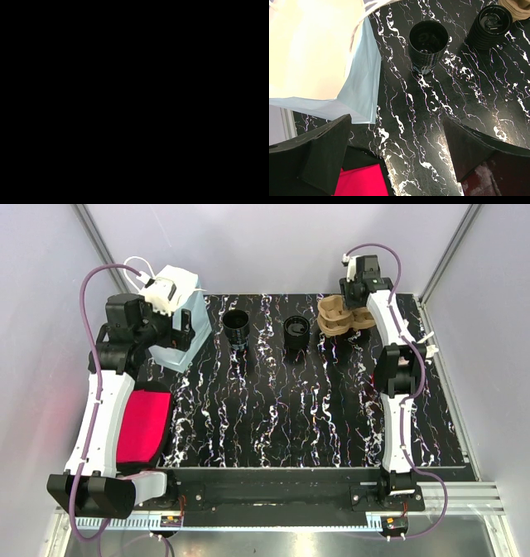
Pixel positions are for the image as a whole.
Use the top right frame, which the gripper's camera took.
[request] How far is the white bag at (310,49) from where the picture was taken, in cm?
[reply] 32.8 centimetres
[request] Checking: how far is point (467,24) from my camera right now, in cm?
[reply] 51.5 centimetres
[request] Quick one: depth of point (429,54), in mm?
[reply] 335 millimetres
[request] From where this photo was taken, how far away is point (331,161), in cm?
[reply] 10.6 centimetres
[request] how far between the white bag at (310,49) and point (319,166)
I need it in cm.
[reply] 31.2 centimetres
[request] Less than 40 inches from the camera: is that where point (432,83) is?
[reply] Yes
